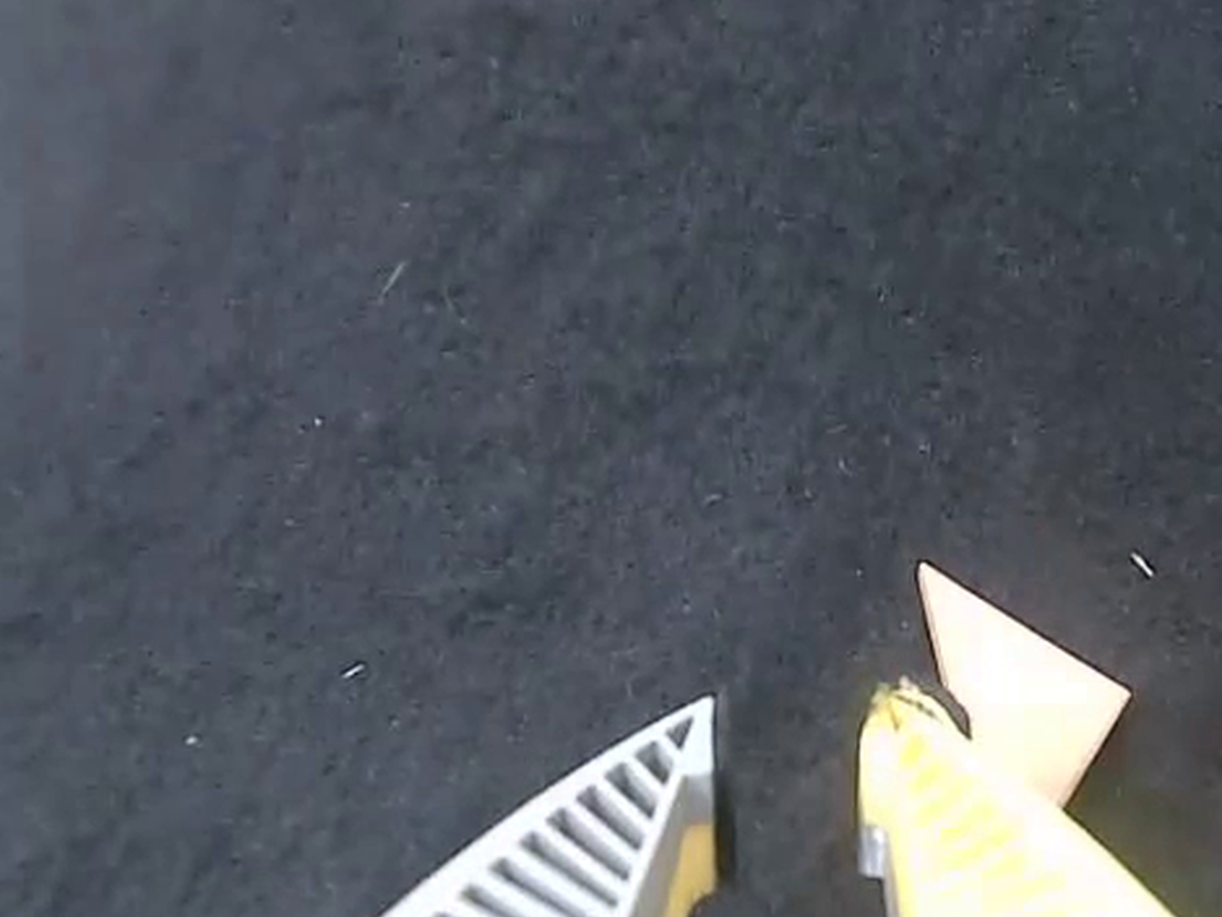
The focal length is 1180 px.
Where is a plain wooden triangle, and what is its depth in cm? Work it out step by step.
Pixel: (1025, 689)
Endpoints: (970, 722), (1028, 629)
Span in pixels = √((1028 - 970)² + (722 - 629)²) = 110 px
Physical span ≈ 1.6 cm
Depth = focal length · physical span / span in pixels = 1180 · 1.6 / 110 = 17.2 cm
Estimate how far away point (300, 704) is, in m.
0.17
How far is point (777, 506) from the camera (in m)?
0.19
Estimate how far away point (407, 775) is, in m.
0.17
